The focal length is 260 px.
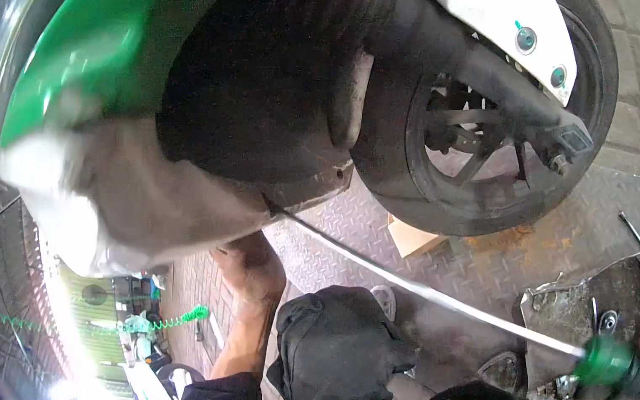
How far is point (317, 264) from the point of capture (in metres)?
0.86

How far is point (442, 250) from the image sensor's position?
52.6 centimetres

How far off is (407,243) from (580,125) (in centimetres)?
40.5

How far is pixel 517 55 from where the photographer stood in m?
0.11

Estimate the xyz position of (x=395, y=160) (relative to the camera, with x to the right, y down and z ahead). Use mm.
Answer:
(84, -44, 279)

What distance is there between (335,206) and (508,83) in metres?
0.70

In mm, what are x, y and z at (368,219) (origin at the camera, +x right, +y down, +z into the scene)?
(135, 56, 710)

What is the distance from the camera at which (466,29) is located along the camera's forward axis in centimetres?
11.8

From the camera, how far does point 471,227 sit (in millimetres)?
361

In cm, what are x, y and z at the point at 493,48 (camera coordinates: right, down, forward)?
(11.6, -10.2, 12.3)

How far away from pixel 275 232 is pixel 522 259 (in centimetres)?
91.3

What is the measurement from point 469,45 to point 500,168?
44.7cm

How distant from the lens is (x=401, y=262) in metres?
0.60

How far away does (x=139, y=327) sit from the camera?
481.9 centimetres

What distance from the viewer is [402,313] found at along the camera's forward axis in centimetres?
57.1

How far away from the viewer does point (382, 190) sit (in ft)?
1.03

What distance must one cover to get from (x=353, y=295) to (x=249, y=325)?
5.62 inches
